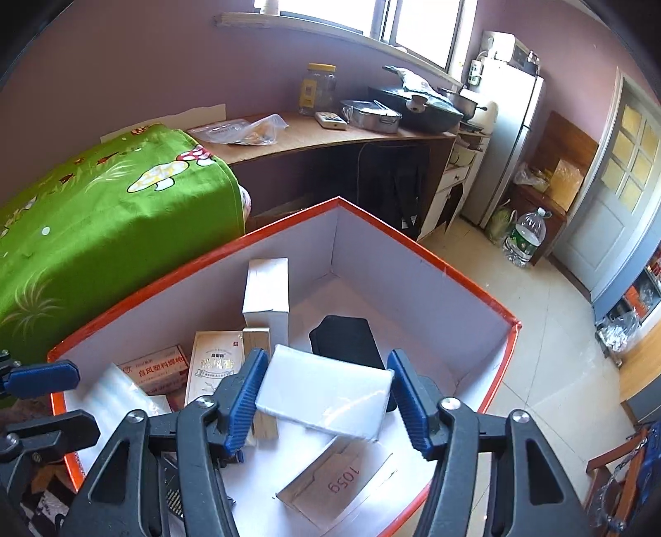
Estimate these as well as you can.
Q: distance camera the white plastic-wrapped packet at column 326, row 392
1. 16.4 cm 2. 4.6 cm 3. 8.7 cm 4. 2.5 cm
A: 3
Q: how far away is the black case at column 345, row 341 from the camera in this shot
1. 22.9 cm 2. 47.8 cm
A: 1
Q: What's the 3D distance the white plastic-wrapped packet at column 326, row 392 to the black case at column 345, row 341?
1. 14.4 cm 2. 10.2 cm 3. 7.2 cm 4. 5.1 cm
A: 1
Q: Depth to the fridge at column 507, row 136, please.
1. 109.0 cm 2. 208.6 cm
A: 1
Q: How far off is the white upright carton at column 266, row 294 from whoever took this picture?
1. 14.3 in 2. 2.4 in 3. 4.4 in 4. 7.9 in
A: 4
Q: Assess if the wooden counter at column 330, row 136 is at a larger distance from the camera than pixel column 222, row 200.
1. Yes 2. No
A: 1
